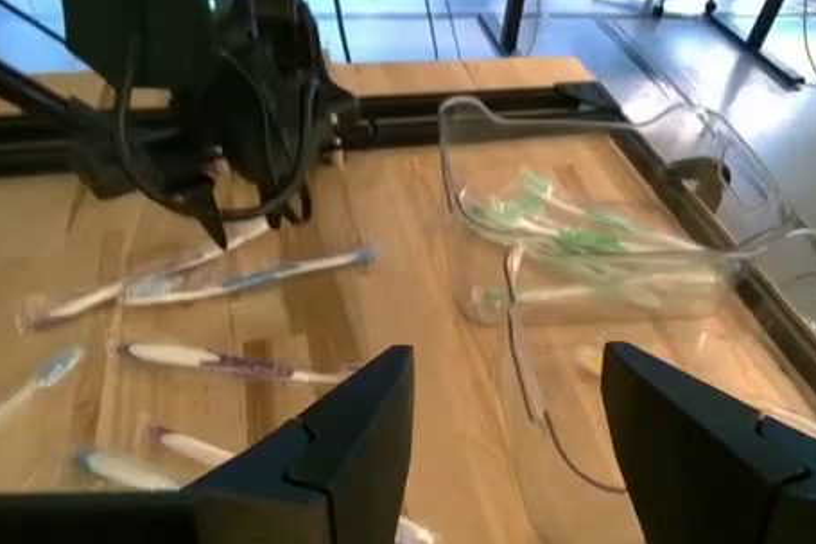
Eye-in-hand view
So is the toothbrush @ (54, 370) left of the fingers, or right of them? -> Should be left.
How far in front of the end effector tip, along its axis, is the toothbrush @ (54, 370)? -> It's 228 millimetres.
